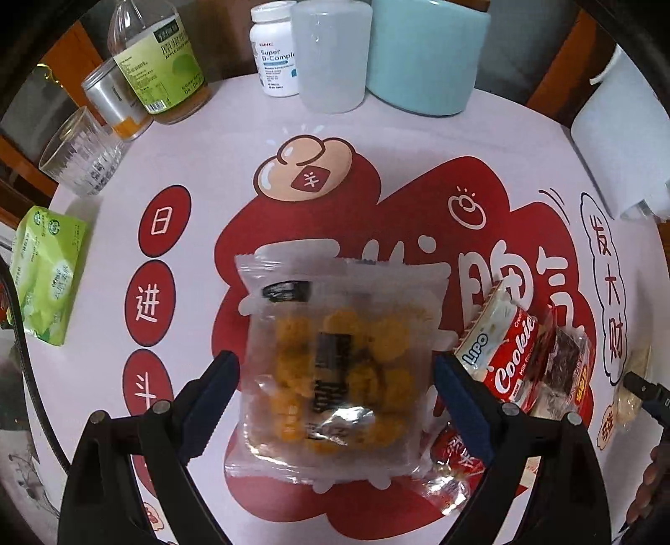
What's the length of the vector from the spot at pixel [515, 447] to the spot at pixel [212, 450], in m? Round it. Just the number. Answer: 0.17
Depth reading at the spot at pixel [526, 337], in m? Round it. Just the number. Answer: 0.13
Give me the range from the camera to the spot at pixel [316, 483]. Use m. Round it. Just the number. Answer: 0.13
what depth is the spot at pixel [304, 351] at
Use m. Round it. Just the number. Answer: 0.11
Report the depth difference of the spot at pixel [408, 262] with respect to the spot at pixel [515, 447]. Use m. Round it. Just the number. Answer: 0.11
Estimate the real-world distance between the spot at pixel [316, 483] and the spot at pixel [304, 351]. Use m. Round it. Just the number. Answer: 0.10
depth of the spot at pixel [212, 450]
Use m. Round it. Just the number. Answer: 0.13
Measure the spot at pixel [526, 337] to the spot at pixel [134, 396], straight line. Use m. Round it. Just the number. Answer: 0.28
